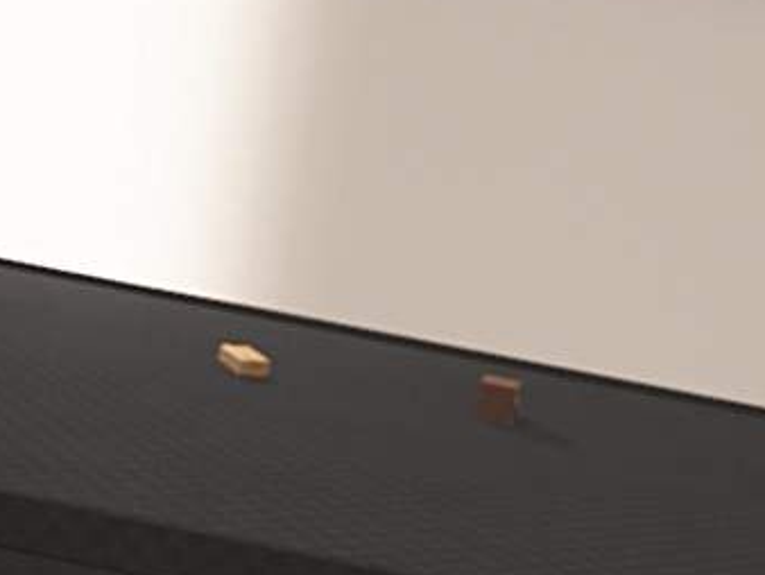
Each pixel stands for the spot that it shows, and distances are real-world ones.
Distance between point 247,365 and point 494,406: 167 millimetres
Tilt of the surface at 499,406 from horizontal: 90 degrees
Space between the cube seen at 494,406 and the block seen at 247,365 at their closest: 142 millimetres
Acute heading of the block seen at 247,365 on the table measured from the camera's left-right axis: 63 degrees
